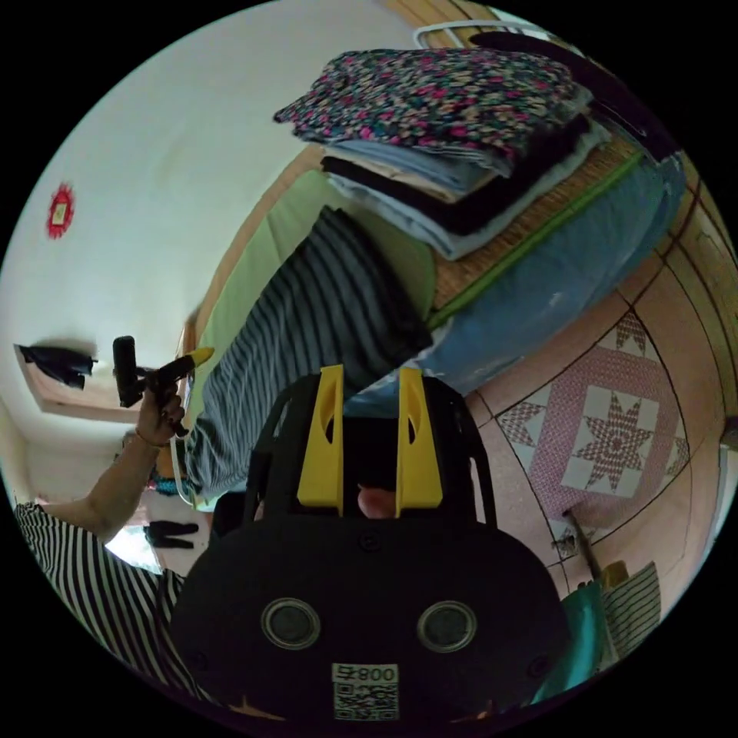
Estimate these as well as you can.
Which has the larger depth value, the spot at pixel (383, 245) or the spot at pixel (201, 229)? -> the spot at pixel (201, 229)
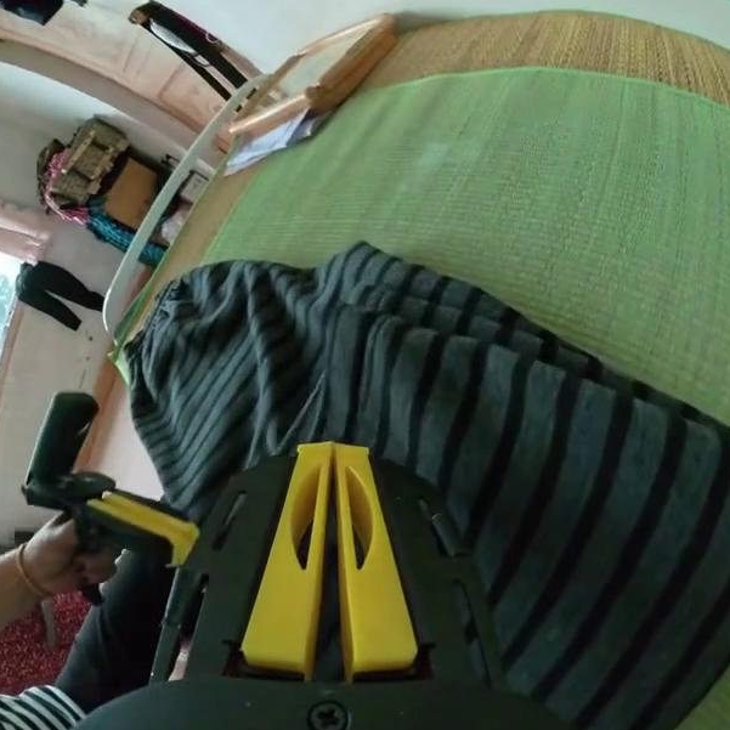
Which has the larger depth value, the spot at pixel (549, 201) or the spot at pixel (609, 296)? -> the spot at pixel (549, 201)
